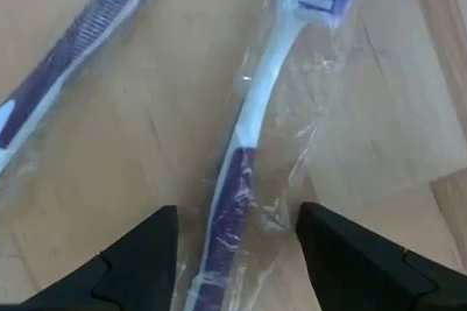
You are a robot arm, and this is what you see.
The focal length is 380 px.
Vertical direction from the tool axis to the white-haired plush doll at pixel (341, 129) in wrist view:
No white-haired plush doll in this image.
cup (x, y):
Not in frame.
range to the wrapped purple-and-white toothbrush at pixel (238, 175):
0.095 meters.
